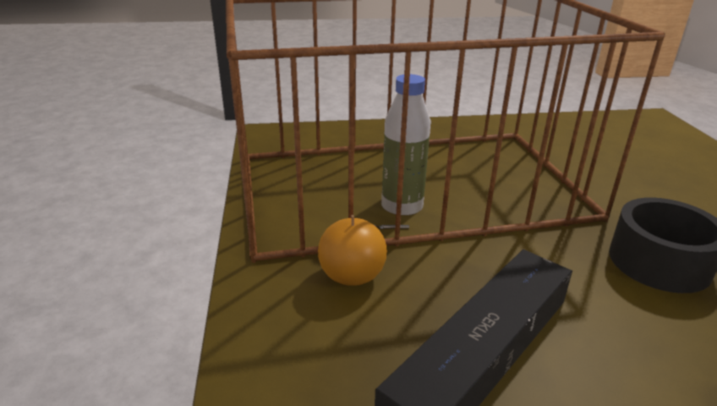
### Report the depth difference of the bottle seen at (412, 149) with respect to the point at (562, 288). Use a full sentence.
The depth of the bottle seen at (412, 149) minus the depth of the point at (562, 288) comes out to 4.2 inches.

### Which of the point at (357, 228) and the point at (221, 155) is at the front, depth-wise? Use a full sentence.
Looking at the point at (357, 228) and the point at (221, 155), the camera sits closer to the point at (357, 228).

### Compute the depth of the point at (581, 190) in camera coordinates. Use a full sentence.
The photo places the point at (581, 190) at a depth of 25.4 inches.

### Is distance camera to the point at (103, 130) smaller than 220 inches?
yes

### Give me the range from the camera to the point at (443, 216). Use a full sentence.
The point at (443, 216) lies at roughly 21.7 inches from the camera.

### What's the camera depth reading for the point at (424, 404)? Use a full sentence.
In camera coordinates, the point at (424, 404) has a depth of 13.6 inches.

